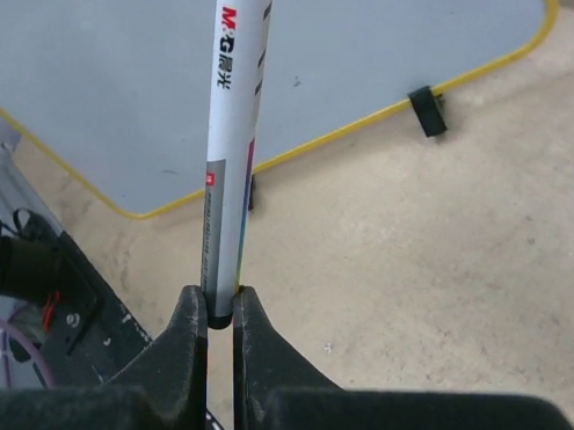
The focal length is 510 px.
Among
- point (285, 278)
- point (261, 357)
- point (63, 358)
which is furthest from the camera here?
point (63, 358)

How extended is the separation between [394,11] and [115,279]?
341 millimetres

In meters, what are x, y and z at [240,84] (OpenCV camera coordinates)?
(-0.009, -0.025, 0.099)

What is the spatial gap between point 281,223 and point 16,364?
1.178 feet

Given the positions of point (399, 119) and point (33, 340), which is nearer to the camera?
point (399, 119)

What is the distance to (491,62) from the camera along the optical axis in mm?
300

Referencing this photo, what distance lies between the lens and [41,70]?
335 mm

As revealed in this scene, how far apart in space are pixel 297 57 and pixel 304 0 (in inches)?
1.38

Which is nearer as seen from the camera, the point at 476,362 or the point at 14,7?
the point at 476,362

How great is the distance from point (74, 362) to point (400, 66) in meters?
0.387

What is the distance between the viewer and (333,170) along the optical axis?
1.204ft

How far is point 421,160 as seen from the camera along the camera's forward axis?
33.2 centimetres

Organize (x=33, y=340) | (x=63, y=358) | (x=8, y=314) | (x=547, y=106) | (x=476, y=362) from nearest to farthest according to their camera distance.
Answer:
(x=476, y=362) < (x=547, y=106) < (x=63, y=358) < (x=33, y=340) < (x=8, y=314)

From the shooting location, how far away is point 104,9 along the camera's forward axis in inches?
11.65

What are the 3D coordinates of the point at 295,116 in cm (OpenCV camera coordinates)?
(0.4, -6.5, 34.3)

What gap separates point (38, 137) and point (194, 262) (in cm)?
16.1

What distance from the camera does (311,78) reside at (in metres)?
0.319

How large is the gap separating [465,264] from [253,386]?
0.807 ft

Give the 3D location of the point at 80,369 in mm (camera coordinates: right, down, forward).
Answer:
(-198, 147, 454)

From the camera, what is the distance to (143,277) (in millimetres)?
450

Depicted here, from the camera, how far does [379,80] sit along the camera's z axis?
316mm

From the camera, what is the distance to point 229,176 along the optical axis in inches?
4.36
